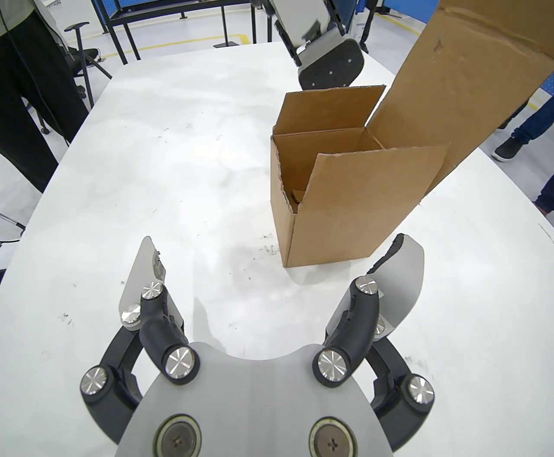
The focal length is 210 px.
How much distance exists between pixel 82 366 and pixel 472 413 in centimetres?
28.3

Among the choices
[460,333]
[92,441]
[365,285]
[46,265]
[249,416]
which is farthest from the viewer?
[46,265]

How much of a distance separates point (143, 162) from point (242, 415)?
1.008ft

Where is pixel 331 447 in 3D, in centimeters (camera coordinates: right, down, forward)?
(1.6, 5.1, 4.4)

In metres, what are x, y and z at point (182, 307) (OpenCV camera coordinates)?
(-0.068, 0.070, 0.172)

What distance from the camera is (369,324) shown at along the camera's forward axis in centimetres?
6.9

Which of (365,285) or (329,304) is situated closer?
(365,285)

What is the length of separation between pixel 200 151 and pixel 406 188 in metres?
0.252

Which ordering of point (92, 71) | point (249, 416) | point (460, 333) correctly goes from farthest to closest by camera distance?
point (92, 71), point (460, 333), point (249, 416)

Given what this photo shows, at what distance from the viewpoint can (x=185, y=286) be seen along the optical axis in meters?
0.182

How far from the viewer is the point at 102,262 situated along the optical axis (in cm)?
20.0

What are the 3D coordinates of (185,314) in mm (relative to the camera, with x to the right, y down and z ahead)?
(-65, 74, 169)

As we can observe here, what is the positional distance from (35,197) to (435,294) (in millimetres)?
1752

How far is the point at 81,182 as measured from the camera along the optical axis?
0.265m

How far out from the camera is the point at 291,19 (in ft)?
0.533

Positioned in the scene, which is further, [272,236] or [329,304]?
[272,236]

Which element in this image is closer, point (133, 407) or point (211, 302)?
point (133, 407)

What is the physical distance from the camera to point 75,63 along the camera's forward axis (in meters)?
1.314

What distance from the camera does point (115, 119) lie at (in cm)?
34.7

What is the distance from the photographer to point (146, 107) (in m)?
0.364

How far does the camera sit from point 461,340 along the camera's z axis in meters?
0.147

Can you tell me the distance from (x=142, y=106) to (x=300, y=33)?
1.052 feet

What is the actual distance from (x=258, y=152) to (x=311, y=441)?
27.6 cm
